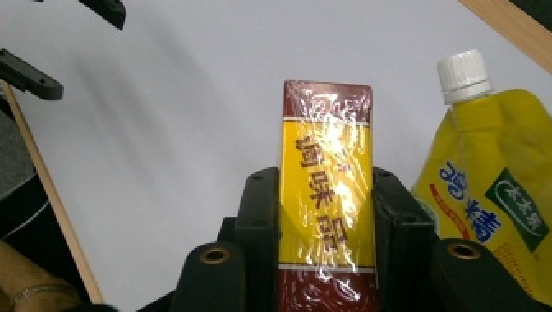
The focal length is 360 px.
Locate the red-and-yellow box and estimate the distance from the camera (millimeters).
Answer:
(327,197), 92 millimeters

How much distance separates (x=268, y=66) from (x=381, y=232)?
0.355 m

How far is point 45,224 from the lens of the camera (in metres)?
0.423

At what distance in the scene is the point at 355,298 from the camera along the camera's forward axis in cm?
8.3

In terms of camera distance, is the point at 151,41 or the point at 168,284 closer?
the point at 168,284

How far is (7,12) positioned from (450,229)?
0.569 m

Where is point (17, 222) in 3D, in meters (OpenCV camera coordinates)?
(-0.320, 0.083, 0.447)

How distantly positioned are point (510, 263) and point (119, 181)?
0.334 m

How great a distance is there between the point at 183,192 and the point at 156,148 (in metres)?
0.059

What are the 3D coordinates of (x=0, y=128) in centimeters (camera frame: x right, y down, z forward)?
(-92.5, -9.0, 123.1)

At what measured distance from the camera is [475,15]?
1.424 feet

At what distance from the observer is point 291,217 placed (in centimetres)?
9.1

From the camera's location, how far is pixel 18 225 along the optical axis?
434mm

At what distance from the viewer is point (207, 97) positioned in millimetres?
400

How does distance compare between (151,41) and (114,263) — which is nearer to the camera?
(114,263)

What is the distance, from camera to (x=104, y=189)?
1.172 feet

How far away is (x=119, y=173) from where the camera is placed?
1.197ft

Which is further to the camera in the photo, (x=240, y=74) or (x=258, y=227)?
(x=240, y=74)
